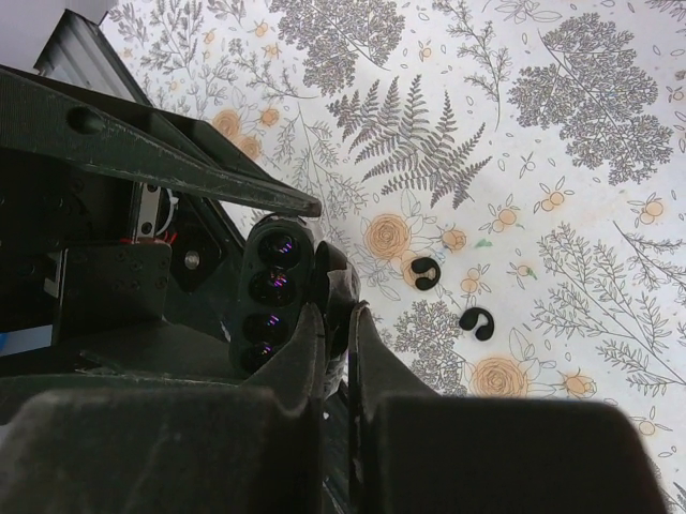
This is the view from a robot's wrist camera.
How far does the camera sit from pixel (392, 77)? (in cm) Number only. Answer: 36.7
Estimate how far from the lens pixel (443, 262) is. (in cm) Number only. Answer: 34.4
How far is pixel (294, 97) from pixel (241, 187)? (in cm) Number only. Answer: 29.6
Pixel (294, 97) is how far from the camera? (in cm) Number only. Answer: 40.8
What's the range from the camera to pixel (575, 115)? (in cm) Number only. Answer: 30.7
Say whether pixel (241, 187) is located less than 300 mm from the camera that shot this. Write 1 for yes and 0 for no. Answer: 1
